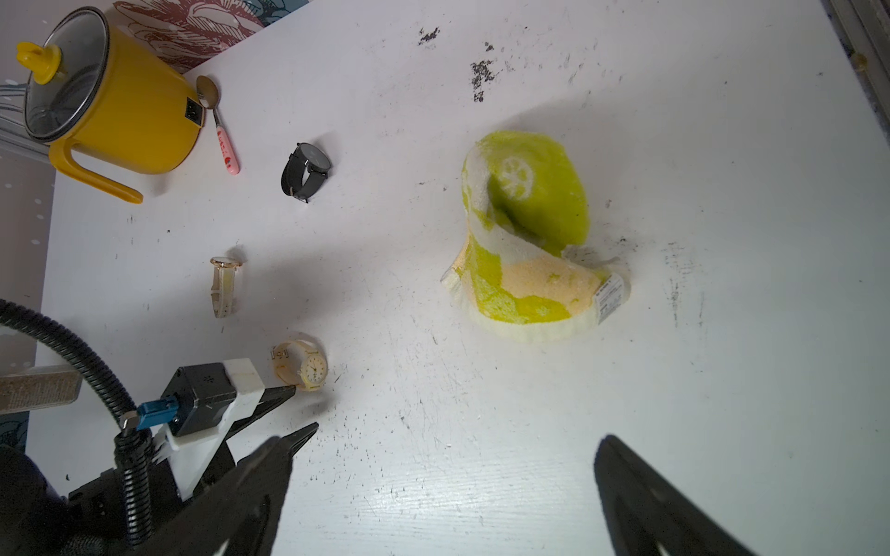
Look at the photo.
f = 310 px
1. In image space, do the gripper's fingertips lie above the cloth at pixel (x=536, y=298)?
No.
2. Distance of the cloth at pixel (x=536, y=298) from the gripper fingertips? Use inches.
About 5.6in.
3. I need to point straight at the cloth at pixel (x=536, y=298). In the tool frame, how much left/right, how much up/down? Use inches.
Right by 2.5in and down by 0.9in.
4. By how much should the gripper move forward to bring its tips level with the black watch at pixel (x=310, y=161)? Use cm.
About 31.6cm.
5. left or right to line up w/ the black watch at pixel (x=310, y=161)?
Left.
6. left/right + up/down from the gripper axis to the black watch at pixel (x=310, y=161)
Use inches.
Left by 6.1in and up by 1.4in.
